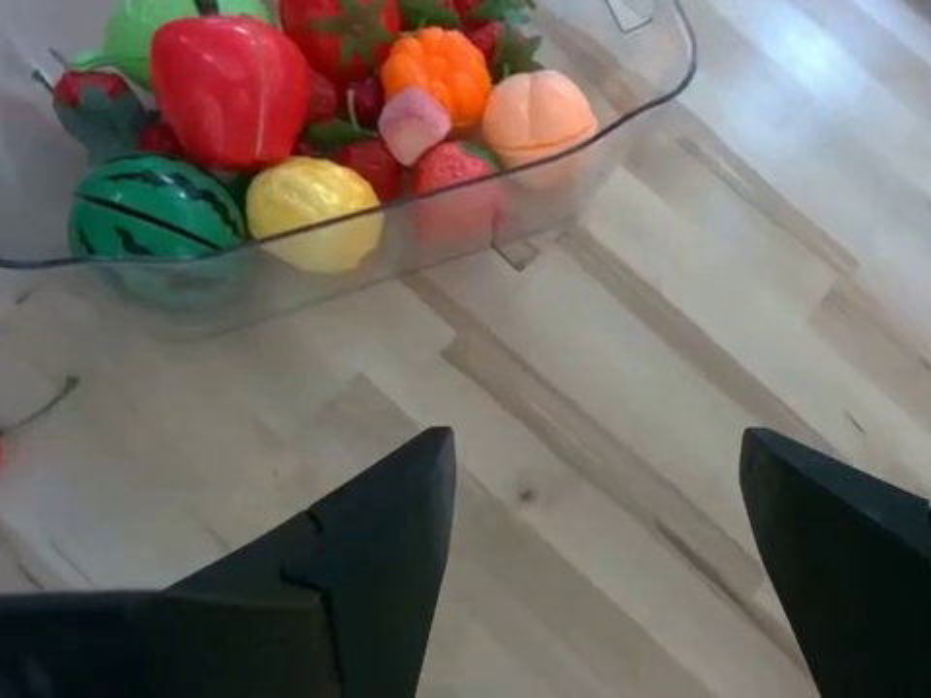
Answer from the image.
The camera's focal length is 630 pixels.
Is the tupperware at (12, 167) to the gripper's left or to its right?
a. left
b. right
a. left
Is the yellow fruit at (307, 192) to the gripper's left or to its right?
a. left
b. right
a. left
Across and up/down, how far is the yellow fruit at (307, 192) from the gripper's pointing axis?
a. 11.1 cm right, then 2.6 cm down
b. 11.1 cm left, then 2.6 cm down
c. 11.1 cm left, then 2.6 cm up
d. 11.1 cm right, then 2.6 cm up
c. 11.1 cm left, then 2.6 cm up
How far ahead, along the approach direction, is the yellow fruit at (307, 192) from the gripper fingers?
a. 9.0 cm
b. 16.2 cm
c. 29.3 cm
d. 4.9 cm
b. 16.2 cm
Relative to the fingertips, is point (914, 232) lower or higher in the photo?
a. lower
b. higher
b. higher
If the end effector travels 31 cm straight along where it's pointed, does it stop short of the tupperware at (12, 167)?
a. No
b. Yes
a. No
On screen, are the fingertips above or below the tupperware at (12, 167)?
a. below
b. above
a. below
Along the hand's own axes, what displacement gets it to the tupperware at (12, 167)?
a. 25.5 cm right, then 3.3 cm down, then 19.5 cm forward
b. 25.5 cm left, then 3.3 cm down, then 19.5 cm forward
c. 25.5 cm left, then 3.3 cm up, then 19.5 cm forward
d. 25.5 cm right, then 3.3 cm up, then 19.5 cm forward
c. 25.5 cm left, then 3.3 cm up, then 19.5 cm forward
